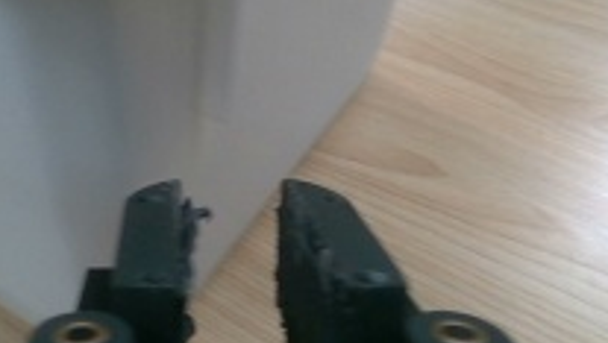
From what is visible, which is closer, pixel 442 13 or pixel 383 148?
pixel 383 148

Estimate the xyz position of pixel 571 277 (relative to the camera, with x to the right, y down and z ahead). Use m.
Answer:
(0.070, 0.029, 0.187)

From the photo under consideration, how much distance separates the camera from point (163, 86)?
0.11 m

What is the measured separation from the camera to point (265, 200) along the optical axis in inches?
7.28

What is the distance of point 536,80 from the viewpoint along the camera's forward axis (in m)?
0.25

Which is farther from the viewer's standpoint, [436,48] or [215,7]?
[436,48]

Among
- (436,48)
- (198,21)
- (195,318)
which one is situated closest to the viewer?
(198,21)

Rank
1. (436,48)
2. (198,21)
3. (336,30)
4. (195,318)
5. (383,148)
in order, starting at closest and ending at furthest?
(198,21) < (195,318) < (336,30) < (383,148) < (436,48)

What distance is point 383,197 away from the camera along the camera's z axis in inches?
7.85

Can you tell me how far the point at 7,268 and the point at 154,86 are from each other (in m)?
0.06

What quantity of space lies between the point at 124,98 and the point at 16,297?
7.5 centimetres

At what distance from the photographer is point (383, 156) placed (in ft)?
0.70

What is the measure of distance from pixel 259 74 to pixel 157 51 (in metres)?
0.04

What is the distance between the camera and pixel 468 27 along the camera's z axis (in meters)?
0.27

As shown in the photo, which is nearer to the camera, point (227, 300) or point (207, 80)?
point (207, 80)

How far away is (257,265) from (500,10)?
169 millimetres

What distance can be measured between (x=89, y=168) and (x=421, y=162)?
137 mm

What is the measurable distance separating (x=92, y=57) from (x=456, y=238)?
128mm

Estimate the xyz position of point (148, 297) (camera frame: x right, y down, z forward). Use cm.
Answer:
(-1.8, 1.5, 7.1)

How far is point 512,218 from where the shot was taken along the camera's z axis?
20.0cm

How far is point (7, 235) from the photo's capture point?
0.12m

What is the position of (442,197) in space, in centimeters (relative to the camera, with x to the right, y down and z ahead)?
(4.0, 0.8, 20.2)

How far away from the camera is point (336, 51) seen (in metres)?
0.19
